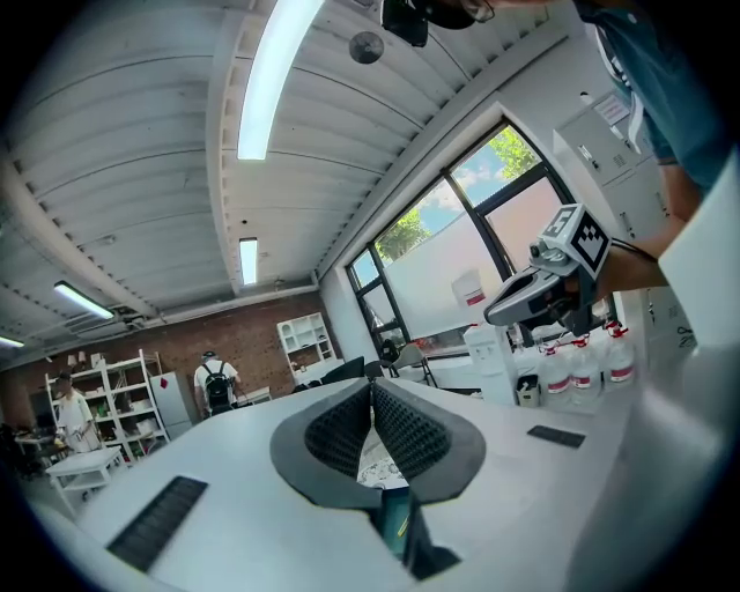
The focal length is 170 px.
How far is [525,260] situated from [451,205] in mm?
1199

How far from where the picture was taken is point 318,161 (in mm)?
1616

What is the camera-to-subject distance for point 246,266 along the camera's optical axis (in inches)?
87.64

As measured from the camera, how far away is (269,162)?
4.474 feet

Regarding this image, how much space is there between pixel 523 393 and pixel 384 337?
2.86 meters

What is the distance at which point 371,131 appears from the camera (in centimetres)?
146.8

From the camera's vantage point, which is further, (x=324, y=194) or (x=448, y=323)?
(x=448, y=323)

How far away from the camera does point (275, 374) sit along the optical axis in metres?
3.49

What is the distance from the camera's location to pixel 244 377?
307.9 centimetres

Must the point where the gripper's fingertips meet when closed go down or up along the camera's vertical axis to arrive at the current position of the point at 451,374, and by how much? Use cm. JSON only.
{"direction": "down", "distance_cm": 111.5}

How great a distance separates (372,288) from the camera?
3733mm

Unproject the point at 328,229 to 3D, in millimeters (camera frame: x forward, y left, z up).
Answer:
(3026, 832, 1173)

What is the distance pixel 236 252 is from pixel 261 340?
2.13 meters

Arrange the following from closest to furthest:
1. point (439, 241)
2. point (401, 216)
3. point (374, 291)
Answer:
point (439, 241)
point (401, 216)
point (374, 291)

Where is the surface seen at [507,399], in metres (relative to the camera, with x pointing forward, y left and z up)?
(1.380, -1.369, -1.098)

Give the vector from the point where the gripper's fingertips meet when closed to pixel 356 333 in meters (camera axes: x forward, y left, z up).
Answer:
(3.810, 0.415, -0.867)

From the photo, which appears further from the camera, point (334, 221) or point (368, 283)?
point (368, 283)

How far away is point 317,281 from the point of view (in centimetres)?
450.6

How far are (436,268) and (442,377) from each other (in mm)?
1670

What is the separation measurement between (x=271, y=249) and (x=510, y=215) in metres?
3.64

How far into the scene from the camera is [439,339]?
2.81 metres

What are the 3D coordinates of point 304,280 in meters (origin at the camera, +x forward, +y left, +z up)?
(4.554, 1.902, 0.359)

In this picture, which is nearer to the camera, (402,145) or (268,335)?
(402,145)

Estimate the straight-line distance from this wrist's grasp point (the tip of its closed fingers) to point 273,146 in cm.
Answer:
206.7

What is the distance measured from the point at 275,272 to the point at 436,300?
3442 mm

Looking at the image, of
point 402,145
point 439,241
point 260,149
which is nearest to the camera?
point 260,149

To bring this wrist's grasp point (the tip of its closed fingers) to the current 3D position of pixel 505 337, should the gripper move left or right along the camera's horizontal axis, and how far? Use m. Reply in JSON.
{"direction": "right", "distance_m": 1.367}
